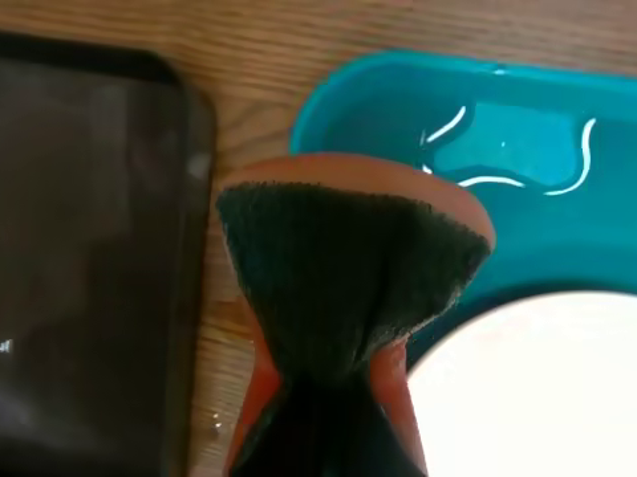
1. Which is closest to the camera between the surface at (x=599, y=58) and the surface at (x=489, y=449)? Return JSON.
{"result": "surface at (x=599, y=58)"}
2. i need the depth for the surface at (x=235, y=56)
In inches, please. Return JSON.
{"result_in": 8.5}
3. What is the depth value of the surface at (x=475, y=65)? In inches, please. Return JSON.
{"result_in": 7.2}
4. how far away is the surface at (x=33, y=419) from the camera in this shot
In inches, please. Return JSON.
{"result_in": 10.9}
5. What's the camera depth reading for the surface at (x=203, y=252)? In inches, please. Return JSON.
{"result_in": 9.3}
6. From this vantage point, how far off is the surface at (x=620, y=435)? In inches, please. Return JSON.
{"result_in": 8.3}
